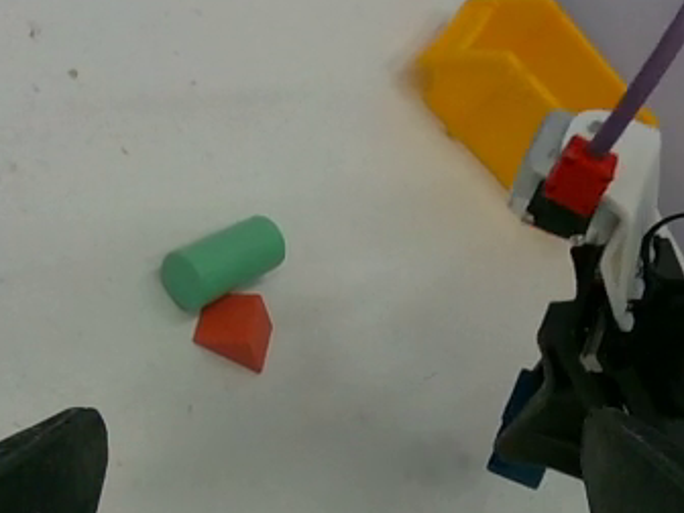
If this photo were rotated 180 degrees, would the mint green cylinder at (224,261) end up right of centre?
Yes
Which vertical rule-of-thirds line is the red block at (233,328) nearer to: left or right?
Left
